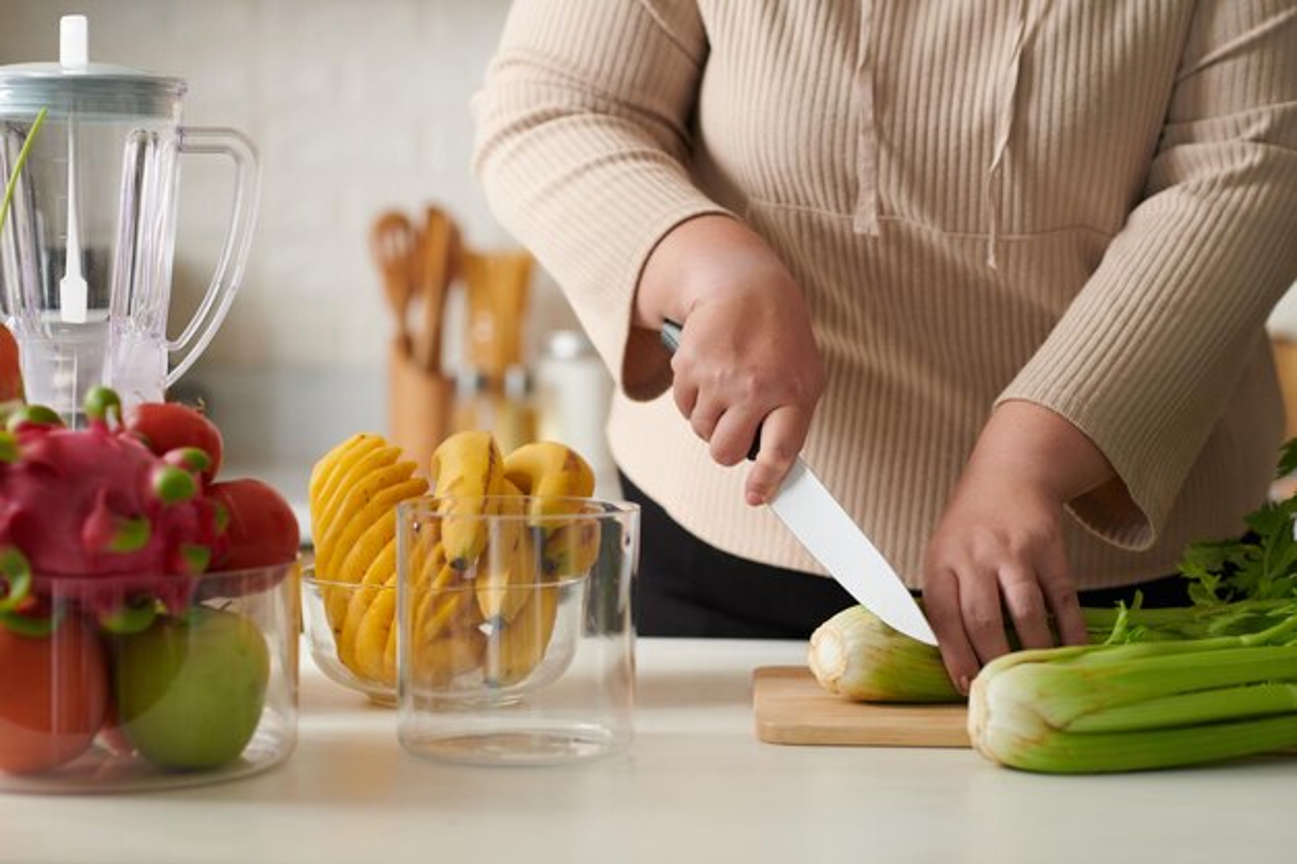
Seen from the camera, the yellow banana bunch @ (450, 554) lies at a depth of 5 ft.
Weighing the point at (1024, 212) against the kitchen utensil @ (836, 541) for camera distance, the nearer is the kitchen utensil @ (836, 541).
The distance from the camera to the fruit bowl @ (442, 637) is 5 ft.
